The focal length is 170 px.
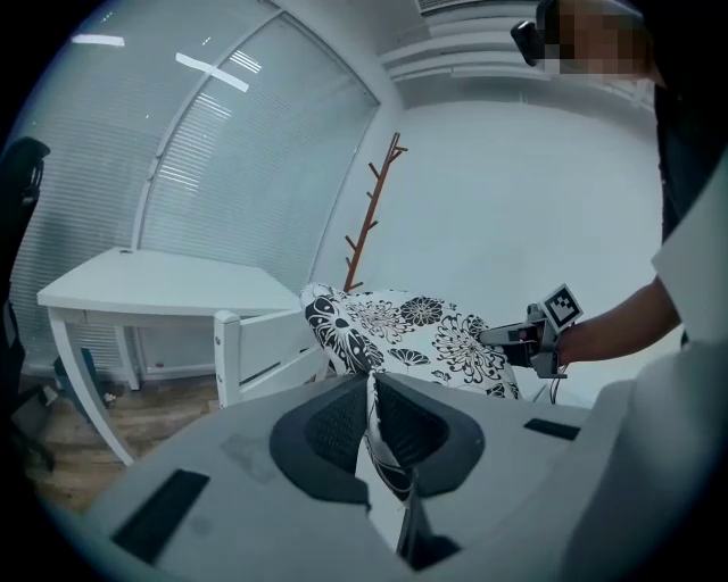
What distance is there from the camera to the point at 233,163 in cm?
62.0

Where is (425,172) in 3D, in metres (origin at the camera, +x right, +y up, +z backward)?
(0.456, 0.903, -1.117)

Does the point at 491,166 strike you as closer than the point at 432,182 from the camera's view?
Yes

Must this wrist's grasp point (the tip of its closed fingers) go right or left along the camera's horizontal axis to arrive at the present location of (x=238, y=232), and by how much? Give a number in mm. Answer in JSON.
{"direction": "left", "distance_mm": 708}

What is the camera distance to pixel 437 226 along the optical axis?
41.43 inches

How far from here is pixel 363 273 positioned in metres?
1.385

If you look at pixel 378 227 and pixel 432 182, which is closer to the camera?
pixel 432 182

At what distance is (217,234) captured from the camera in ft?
2.350

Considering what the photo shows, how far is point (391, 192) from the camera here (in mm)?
1279

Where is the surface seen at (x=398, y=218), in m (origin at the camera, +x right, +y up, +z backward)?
(0.247, 0.543, -1.228)

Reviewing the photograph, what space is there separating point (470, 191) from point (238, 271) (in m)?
1.444

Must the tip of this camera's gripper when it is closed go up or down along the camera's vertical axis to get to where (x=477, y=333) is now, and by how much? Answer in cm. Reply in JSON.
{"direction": "down", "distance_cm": 3.5}

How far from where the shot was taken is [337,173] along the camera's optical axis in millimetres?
1061

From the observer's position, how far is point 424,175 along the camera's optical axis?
3.673 ft

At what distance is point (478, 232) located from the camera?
891mm

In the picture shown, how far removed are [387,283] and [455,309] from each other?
2.980 ft

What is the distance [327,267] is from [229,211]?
76.9 cm

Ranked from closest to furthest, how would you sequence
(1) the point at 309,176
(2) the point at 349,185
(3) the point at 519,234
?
(3) the point at 519,234
(1) the point at 309,176
(2) the point at 349,185

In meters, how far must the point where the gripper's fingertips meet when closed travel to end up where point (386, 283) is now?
1.159

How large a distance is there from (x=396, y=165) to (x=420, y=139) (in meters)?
0.326

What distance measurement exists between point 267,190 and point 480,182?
1.298m

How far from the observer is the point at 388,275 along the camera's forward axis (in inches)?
49.06

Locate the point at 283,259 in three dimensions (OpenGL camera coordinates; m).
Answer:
(-0.537, 0.202, -1.052)

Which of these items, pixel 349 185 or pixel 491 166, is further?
pixel 349 185

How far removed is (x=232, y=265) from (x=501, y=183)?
1.649 m

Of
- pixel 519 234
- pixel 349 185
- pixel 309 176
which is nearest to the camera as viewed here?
pixel 519 234

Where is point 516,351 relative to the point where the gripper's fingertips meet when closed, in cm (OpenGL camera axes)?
(28.1, -6.4, -14.6)
